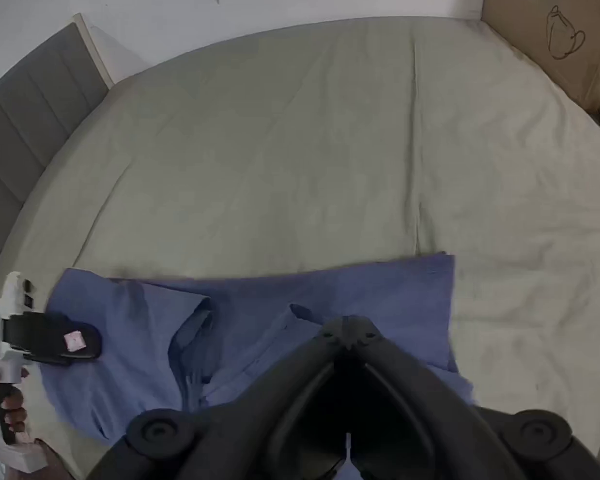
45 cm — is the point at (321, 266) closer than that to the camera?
yes

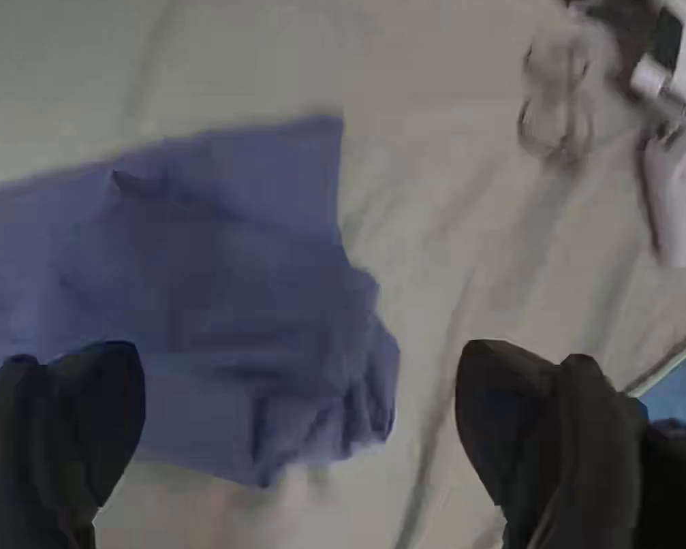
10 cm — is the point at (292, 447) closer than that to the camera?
no

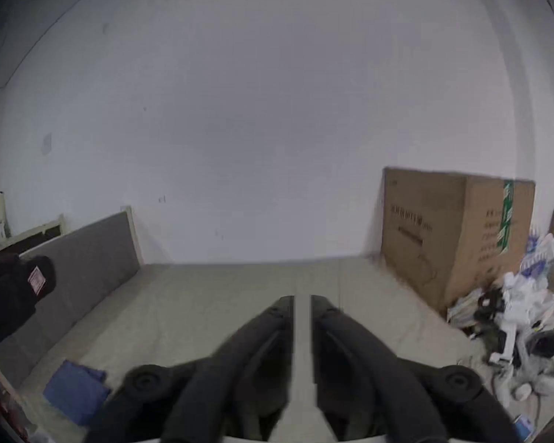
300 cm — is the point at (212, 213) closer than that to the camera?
yes

